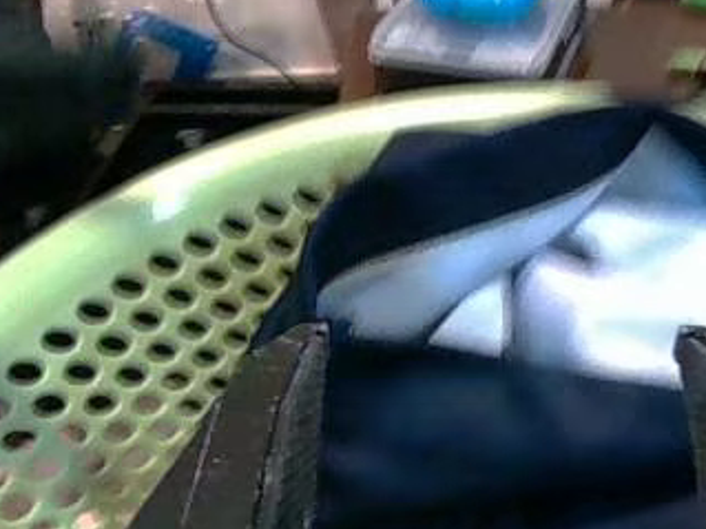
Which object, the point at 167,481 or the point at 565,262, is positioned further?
the point at 565,262

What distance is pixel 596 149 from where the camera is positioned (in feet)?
0.721

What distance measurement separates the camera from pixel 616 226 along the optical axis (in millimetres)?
218

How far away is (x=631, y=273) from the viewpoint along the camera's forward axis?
21.1 cm

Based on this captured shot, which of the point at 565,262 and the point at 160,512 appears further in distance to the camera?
the point at 565,262

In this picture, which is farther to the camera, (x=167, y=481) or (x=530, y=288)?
(x=530, y=288)

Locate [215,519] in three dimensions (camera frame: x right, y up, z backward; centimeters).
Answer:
(-1.2, -2.2, -7.8)

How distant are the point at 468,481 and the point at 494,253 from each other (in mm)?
56

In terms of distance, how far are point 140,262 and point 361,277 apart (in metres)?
0.071

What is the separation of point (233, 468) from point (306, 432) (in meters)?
0.012

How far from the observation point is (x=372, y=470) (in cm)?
20.2

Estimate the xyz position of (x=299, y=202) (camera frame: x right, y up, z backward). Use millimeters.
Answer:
(-16, 19, -276)

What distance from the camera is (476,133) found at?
8.73 inches

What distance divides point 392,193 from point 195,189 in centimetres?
7.4

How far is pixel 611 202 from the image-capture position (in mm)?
221

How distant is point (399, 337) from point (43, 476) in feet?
0.324

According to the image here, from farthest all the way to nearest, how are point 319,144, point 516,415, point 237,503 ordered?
point 319,144 > point 516,415 > point 237,503

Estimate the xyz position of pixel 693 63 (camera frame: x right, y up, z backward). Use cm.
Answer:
(19.5, 11.6, -49.4)

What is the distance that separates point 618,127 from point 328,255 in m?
0.079

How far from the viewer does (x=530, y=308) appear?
210 millimetres

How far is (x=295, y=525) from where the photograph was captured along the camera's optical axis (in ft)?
0.277

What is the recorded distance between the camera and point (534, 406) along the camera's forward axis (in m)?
0.194

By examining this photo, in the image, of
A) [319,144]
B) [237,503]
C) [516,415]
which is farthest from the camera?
[319,144]
